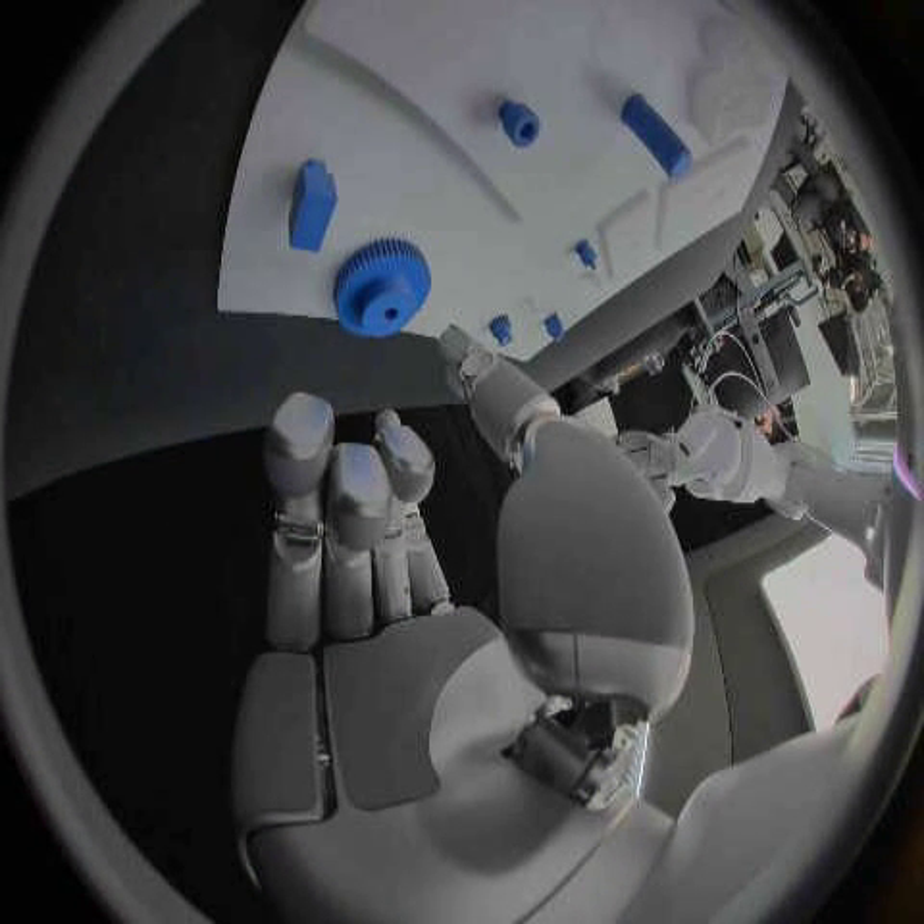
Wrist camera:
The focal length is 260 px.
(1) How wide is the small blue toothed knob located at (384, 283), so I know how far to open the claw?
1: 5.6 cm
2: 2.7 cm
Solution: 1: 5.6 cm
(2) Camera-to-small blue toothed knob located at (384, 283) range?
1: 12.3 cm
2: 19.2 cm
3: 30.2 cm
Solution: 1: 12.3 cm
